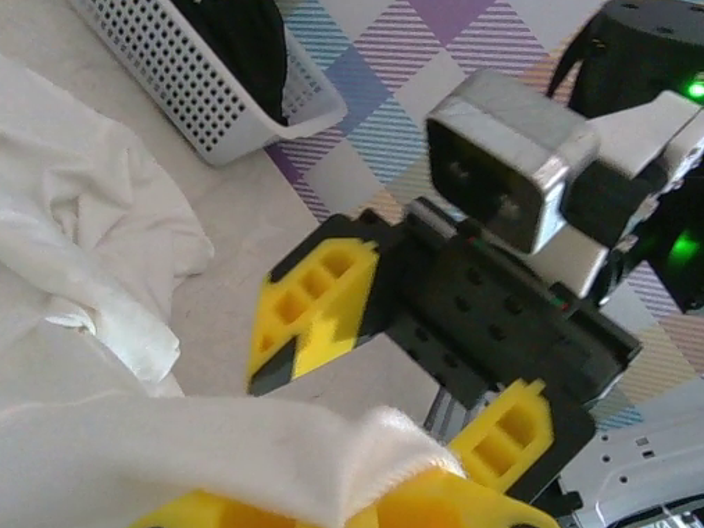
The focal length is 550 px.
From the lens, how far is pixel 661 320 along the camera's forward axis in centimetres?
67.7

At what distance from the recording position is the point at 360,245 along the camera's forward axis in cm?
19.7

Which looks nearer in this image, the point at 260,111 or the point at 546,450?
the point at 546,450

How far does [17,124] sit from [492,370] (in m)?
0.412

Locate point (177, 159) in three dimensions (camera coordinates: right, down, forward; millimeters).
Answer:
(-181, -108, 556)

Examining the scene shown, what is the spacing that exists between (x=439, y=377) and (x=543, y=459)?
0.073m

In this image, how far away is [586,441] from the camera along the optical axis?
15.6 cm

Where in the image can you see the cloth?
(36, 204)

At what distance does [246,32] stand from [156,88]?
135mm

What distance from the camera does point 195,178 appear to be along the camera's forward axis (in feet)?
1.839

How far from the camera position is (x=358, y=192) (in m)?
0.775

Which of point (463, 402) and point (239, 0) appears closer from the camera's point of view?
point (463, 402)

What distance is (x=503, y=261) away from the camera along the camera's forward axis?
19.3 cm

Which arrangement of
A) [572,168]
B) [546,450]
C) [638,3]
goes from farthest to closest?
[638,3] → [546,450] → [572,168]

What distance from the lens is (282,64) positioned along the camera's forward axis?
2.216 feet

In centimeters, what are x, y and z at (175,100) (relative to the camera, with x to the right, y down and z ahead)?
(-18.5, -17.1, 56.2)

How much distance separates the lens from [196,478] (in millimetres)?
74

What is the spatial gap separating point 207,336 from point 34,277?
0.533ft
